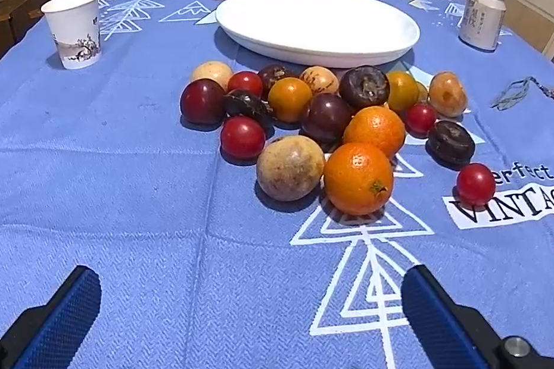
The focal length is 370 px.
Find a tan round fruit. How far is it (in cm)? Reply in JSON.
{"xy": [290, 166], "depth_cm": 22.3}
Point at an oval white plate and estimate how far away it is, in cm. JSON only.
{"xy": [310, 27], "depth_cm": 46.2}
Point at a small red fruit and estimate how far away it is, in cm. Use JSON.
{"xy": [475, 187], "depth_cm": 22.5}
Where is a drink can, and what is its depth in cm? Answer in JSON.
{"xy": [485, 8], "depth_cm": 41.3}
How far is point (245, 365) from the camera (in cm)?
15.9
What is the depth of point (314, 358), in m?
0.160
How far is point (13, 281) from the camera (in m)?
0.187
